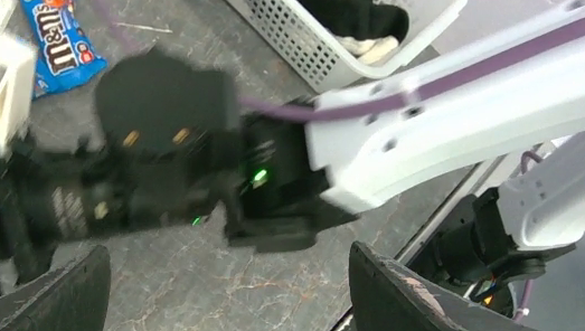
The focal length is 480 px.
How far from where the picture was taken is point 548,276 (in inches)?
25.70

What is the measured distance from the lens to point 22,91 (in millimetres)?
251

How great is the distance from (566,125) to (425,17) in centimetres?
47.4

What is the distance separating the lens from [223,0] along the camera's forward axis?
62.1 cm

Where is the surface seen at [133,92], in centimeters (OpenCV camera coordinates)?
(-7.2, -3.3, 21.4)

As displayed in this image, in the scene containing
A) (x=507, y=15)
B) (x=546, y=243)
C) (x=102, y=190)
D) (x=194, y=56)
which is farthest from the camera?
(x=507, y=15)

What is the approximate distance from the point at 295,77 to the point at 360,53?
8.2 centimetres

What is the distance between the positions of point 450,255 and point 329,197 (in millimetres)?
338

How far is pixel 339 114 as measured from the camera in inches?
10.69

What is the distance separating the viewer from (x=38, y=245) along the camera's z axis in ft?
0.849

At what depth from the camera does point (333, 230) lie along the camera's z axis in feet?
1.776

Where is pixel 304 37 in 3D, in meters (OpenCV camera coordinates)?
(0.011, -0.139, 0.543)

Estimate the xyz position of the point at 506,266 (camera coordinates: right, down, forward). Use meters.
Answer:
(0.212, 0.102, 0.507)

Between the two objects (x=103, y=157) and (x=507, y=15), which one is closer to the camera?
(x=103, y=157)

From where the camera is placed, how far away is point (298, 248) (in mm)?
292

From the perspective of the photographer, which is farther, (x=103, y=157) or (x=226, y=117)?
(x=103, y=157)

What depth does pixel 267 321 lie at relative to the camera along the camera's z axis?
1.519ft

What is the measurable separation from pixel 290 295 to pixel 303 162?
0.813ft

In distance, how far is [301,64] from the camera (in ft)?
1.933

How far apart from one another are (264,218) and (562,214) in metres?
0.257

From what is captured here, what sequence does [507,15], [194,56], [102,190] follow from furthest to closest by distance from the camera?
1. [507,15]
2. [194,56]
3. [102,190]

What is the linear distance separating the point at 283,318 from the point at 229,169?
0.887ft

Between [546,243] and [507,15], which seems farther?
[507,15]
